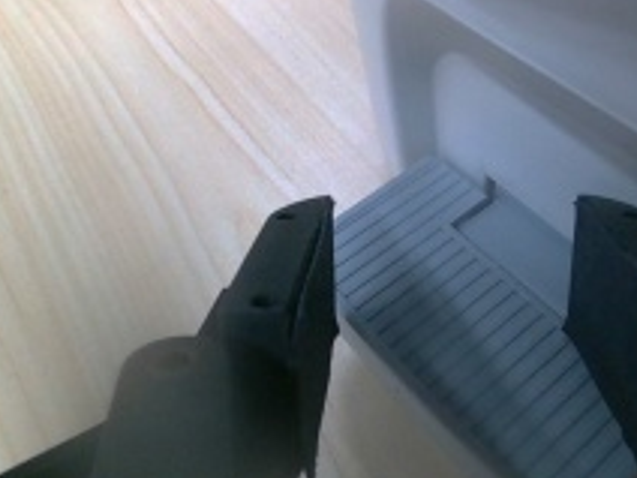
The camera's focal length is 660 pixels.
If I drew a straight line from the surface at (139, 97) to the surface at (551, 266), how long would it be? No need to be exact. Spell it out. Fifteen centimetres
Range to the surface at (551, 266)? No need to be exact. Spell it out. Eleven centimetres
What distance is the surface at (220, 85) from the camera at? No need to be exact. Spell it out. Twenty-one centimetres
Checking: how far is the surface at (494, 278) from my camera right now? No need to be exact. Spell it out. Eleven centimetres
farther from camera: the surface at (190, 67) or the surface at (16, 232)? The surface at (190, 67)
